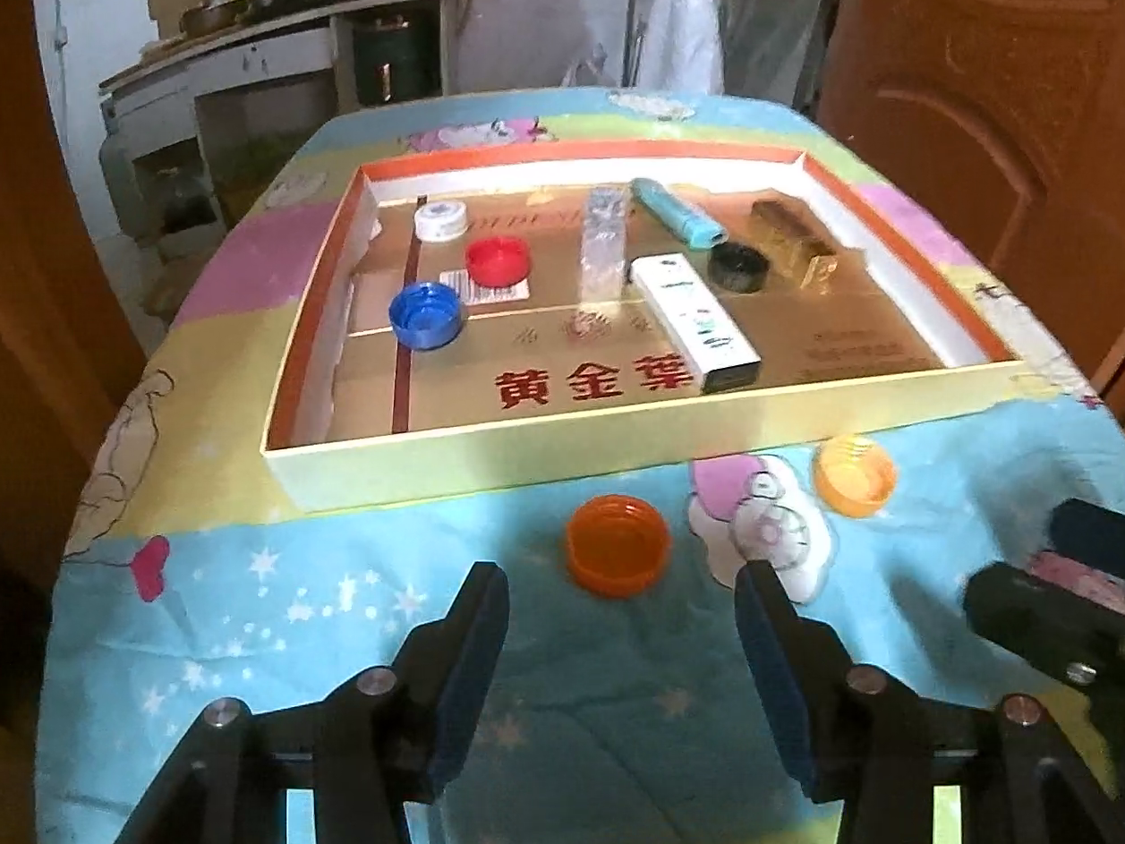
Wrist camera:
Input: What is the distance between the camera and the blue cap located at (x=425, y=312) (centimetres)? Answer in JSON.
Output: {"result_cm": 21.4}
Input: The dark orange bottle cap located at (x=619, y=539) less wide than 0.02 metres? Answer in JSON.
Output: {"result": false}
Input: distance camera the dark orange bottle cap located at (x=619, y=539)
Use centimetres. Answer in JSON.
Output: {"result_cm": 15.9}
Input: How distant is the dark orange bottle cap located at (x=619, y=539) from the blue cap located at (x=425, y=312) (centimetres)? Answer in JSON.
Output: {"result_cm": 12.7}
